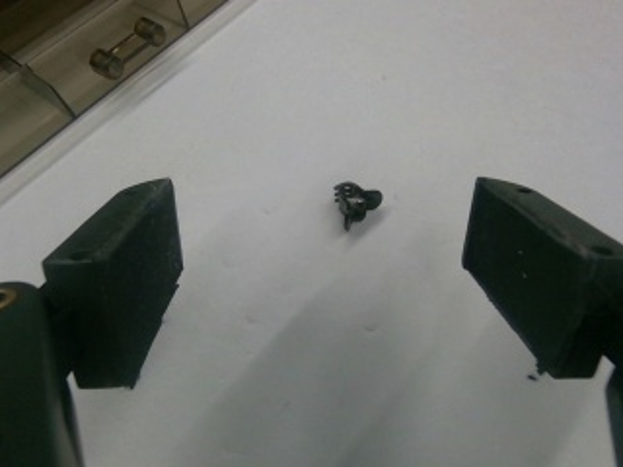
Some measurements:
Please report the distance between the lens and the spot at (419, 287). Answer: Somewhere near 13.2 centimetres.
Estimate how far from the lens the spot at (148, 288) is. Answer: It's roughly 8.8 centimetres from the lens.
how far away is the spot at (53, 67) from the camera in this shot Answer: I'd say 16.9 centimetres.
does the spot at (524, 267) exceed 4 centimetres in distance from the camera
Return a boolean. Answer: True
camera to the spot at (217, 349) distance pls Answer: Close to 12.9 centimetres.
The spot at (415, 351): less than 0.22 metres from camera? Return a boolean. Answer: True
